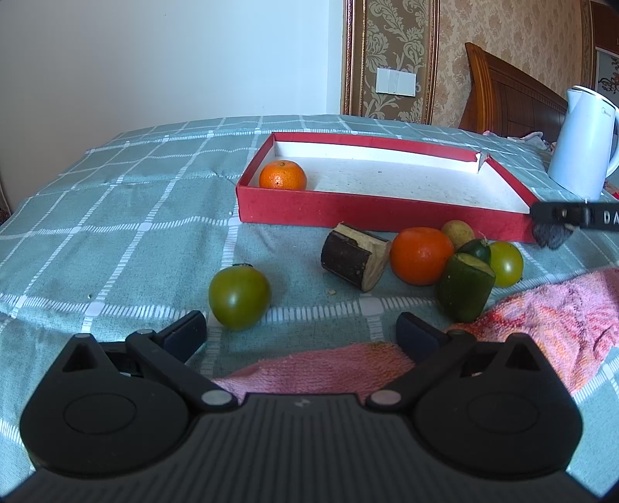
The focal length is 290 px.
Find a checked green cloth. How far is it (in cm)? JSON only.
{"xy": [116, 231], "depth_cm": 22.8}
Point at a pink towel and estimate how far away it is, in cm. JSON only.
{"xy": [328, 367], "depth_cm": 11.6}
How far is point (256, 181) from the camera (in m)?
0.282
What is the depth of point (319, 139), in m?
0.368
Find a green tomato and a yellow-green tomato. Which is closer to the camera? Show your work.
Green tomato: at (239, 297), depth ≈ 13.8 cm
Yellow-green tomato: at (505, 263), depth ≈ 16.6 cm
Comparison: 13.8 < 16.6
Answer: green tomato
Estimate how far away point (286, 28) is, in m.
0.703
